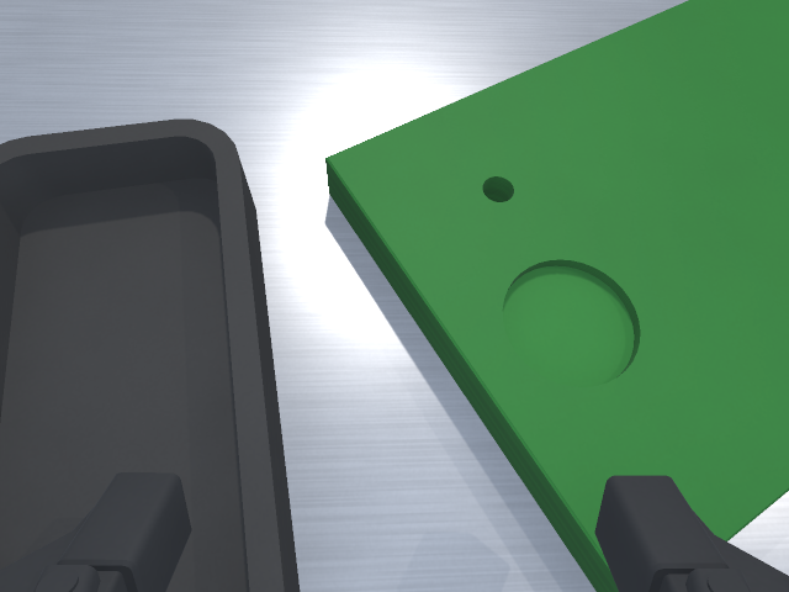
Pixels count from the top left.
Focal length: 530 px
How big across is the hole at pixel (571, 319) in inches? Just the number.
1.2

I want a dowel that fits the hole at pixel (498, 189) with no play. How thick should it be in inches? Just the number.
0.3

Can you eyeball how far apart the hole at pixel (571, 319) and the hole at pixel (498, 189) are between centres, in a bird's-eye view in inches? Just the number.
1.5

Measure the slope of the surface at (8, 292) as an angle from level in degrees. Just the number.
89

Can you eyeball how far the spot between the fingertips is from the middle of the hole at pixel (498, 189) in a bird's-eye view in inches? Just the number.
3.1

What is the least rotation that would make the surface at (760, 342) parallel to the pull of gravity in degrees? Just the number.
90

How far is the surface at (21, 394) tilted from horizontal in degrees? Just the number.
0

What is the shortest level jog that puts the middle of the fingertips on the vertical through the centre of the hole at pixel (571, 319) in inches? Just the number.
2.2

